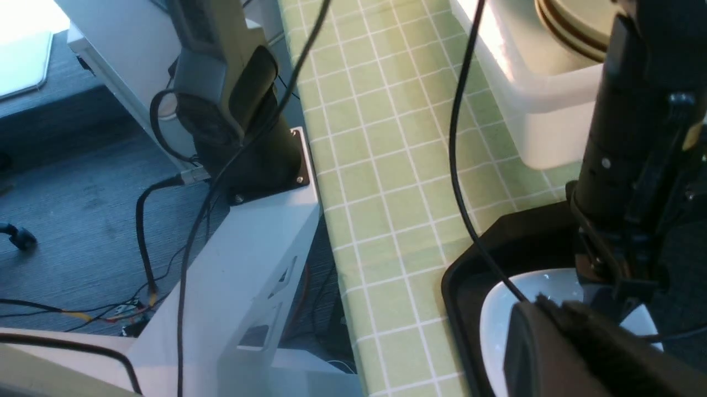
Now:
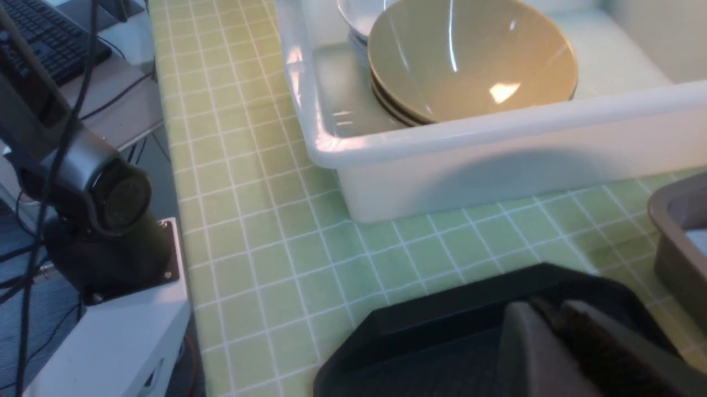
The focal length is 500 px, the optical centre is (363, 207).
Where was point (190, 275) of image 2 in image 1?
[319, 181]
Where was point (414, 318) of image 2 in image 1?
[545, 224]
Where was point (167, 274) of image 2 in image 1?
[299, 179]
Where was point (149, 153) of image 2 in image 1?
hidden
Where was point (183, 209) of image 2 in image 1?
[309, 118]
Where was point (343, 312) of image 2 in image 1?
[467, 218]
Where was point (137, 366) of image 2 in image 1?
[274, 262]
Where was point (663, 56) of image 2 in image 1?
out of view
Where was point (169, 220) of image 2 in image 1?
[297, 129]
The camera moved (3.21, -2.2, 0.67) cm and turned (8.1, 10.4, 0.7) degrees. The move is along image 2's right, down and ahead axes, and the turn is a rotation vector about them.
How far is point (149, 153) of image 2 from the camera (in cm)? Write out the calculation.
In image 1: hidden, so can't triangulate
Depth by eye ≈ 90.4 cm
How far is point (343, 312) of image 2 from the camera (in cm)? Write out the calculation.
In image 1: (467, 218)
Lens distortion: small
Without the rotation = (467, 218) rotated by (-8.1, -10.4, -0.7) degrees = (376, 288)
Disparity in x = 376 - 343 = 33 px
Pixels from centre = 376 - 363 = 13 px
Depth = (focal length · move right - pixels from centre · move ahead) / disparity = (500 · 3.21 - 13 · 0.67) / 33 = (1605 - 8.71) / 33 = 1596.29 / 33 = 48.4 cm
